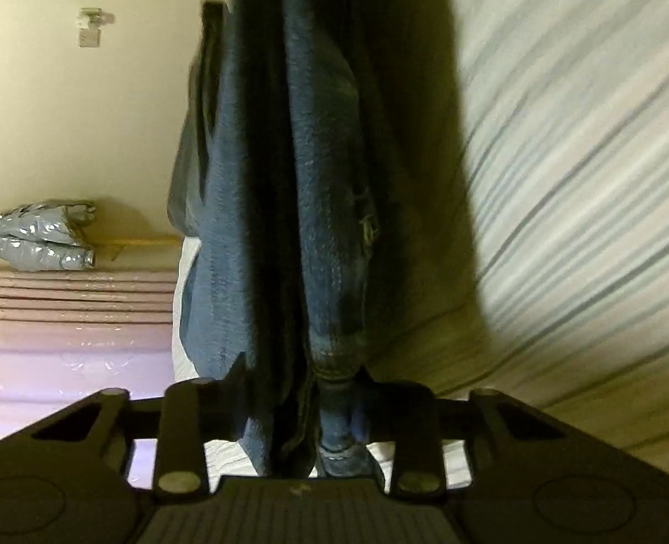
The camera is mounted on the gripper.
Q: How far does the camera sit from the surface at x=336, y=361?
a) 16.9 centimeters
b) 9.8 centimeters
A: b
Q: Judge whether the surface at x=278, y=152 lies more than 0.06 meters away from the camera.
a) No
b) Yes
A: b
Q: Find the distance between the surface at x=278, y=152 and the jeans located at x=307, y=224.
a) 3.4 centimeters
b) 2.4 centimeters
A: b
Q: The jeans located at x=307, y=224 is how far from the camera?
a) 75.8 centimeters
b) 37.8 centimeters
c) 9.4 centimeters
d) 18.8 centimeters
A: c
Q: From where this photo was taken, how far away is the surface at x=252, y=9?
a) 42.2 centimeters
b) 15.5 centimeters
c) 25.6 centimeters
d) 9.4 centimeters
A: d
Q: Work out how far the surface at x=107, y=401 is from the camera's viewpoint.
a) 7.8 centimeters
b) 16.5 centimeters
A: a
